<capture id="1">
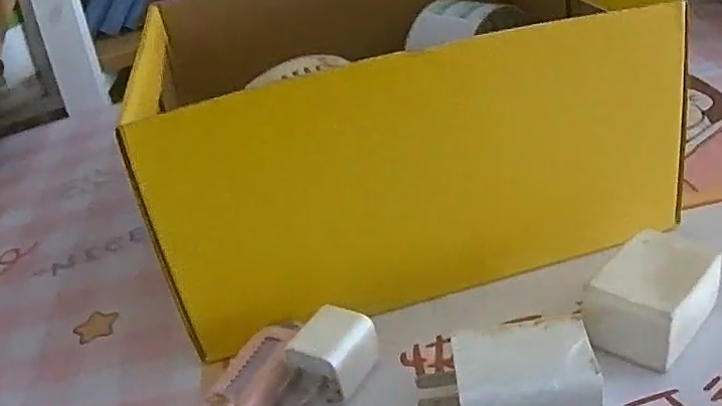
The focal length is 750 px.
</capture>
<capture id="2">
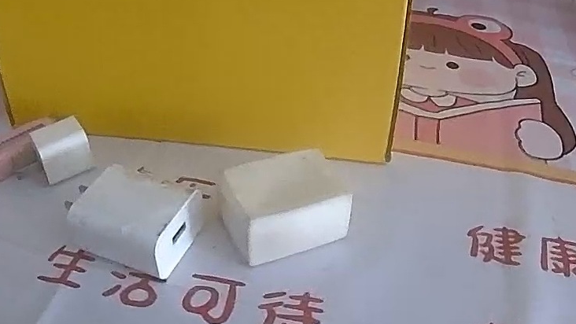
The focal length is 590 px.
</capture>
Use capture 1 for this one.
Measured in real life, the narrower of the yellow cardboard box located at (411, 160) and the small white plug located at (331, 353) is the small white plug.
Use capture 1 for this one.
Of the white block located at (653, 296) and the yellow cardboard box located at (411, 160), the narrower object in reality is the white block.
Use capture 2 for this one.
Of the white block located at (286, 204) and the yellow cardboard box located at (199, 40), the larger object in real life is the yellow cardboard box.
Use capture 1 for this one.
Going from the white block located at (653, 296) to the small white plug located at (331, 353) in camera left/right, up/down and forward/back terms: 12cm to the left, 2cm down and 0cm back.
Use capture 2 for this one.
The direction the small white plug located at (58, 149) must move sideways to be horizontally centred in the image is right.
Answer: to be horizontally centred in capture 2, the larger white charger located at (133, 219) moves right.
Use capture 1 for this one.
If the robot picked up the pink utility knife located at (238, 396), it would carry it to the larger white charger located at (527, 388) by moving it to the right in the frame.
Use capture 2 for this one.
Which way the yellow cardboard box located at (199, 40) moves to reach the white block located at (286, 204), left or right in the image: right.
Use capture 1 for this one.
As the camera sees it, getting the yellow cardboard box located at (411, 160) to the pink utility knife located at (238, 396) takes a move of 7cm to the left, 9cm down and 1cm back.
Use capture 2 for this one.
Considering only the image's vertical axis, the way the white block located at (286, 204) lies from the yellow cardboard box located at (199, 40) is down.
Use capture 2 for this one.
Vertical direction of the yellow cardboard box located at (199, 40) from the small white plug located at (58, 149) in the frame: up
